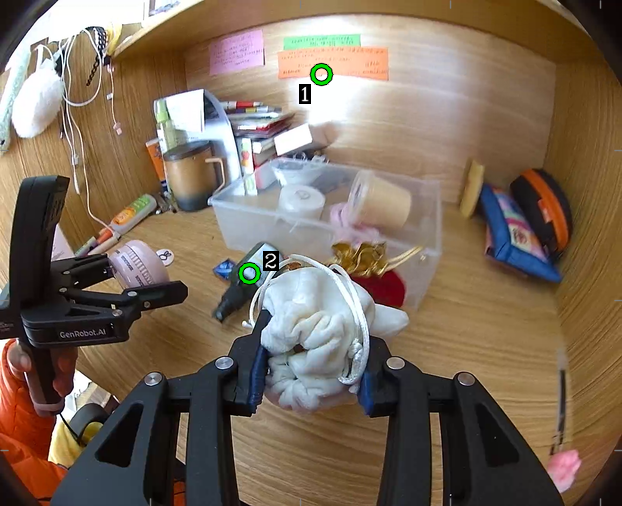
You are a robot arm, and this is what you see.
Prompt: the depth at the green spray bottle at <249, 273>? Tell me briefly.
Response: The depth of the green spray bottle at <249, 273> is 21.7 cm.

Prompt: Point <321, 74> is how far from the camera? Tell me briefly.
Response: From where the picture was taken, point <321, 74> is about 34.0 cm away.

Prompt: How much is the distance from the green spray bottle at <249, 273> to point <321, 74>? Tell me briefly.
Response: Measured point to point, the green spray bottle at <249, 273> and point <321, 74> are 37.4 cm apart.

